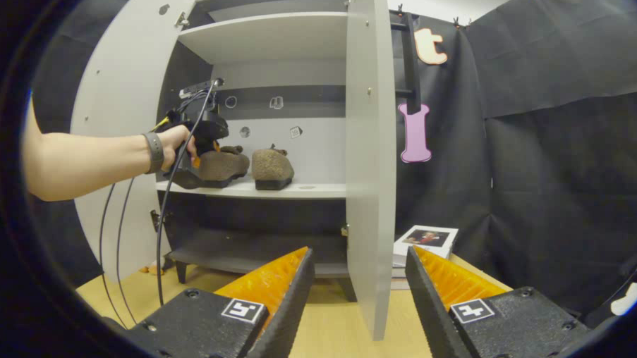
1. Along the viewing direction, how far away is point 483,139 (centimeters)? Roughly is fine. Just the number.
85
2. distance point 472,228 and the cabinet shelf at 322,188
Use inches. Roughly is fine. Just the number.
36
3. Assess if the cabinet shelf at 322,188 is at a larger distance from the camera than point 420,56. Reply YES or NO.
NO
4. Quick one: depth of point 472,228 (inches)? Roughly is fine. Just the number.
35
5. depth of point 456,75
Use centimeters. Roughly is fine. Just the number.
85
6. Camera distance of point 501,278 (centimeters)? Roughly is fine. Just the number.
76
